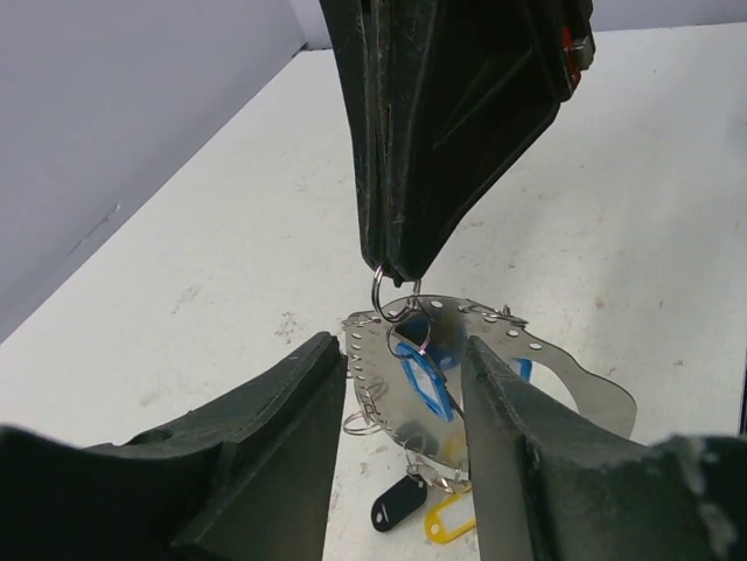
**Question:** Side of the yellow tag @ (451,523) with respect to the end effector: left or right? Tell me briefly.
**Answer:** Right, I think.

